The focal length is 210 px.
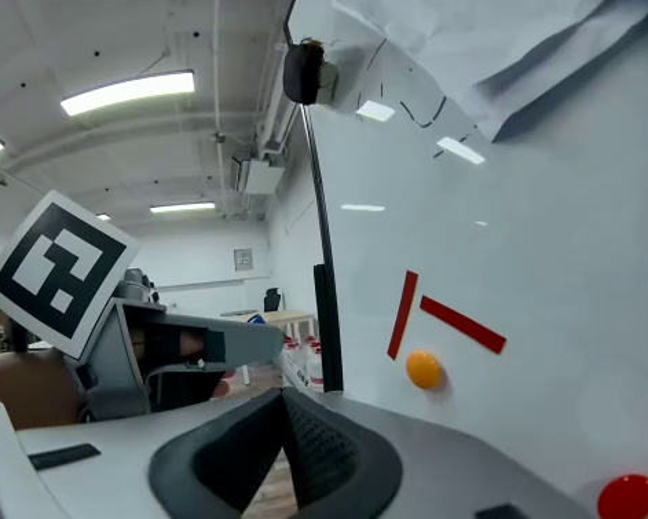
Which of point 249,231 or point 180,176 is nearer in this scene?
point 180,176

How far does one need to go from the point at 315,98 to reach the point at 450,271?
0.783ft

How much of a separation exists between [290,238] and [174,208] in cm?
222.3

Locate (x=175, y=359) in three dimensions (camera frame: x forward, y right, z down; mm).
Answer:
(89, -82, 56)

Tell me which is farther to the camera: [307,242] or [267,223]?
[267,223]

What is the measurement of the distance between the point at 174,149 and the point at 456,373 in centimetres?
361.4

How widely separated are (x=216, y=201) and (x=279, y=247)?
157.5cm

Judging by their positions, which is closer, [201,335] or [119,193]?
[201,335]

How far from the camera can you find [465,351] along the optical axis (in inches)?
4.49

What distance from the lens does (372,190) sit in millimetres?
195

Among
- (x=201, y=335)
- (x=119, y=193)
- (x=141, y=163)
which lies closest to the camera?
(x=201, y=335)

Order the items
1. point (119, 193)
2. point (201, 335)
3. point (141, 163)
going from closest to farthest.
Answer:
point (201, 335) → point (141, 163) → point (119, 193)

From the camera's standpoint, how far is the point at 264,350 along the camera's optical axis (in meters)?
0.138

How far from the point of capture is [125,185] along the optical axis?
2663 mm

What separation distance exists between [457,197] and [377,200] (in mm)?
77

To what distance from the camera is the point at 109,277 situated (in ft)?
0.206

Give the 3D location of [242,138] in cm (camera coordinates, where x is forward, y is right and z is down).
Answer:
(252.3, -103.4, -168.2)

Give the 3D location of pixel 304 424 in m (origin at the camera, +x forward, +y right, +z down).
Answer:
(0.072, -0.006, 0.070)

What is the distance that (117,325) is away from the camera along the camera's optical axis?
0.061 meters

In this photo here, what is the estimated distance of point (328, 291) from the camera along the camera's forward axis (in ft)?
0.917

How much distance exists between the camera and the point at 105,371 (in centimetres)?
5.2

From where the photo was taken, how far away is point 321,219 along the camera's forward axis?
0.957 feet

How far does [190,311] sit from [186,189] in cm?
249.5
